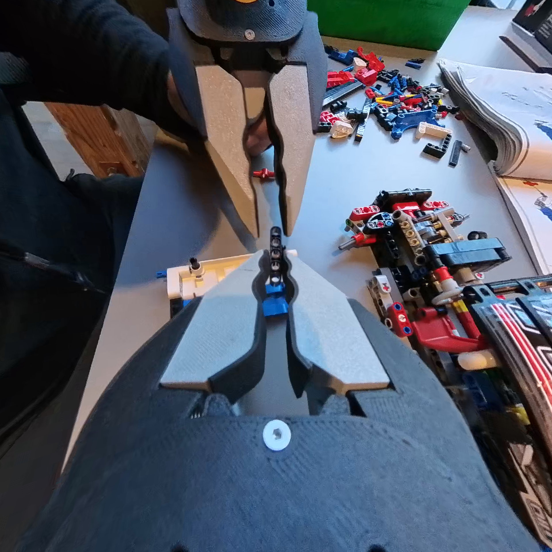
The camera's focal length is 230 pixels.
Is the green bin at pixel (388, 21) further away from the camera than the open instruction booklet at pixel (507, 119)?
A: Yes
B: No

A

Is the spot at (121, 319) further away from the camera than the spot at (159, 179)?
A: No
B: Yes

A

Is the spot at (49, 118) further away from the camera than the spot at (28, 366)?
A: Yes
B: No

A

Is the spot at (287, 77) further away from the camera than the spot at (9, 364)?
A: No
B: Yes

A

